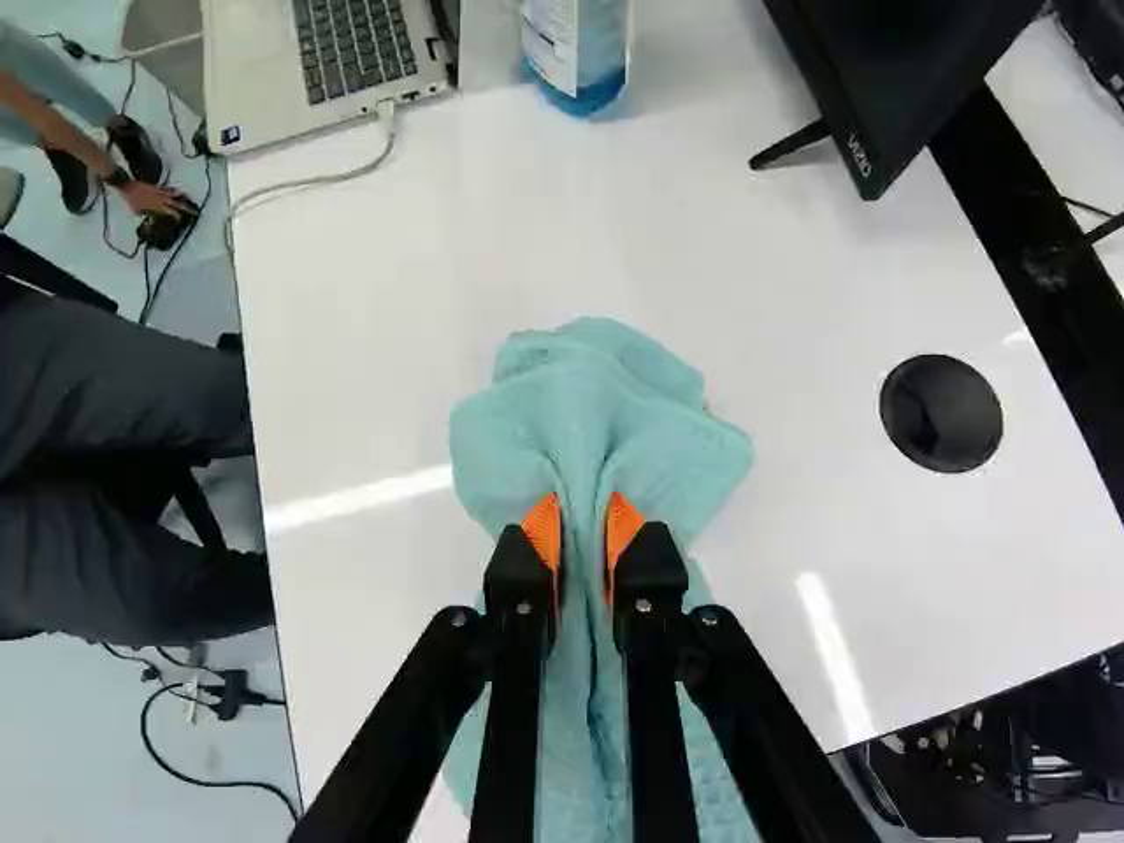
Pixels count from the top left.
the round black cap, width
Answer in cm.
roughly 8.9 cm

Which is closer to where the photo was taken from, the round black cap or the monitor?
the monitor

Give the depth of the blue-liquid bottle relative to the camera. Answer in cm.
roughly 31.2 cm

